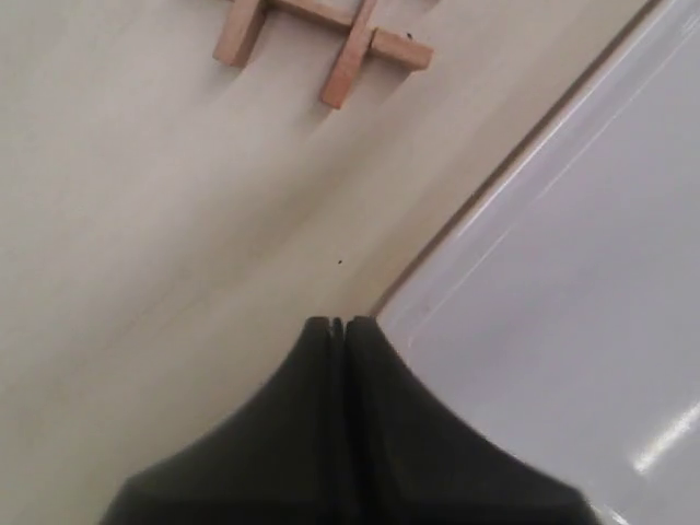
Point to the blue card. I don't see any blue card in this image.
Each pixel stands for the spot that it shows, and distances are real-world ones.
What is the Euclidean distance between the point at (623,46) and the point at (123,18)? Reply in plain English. I get 16.0cm.
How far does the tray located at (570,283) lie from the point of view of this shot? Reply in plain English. 19.9cm or so.
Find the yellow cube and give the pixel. I can't see the yellow cube here.
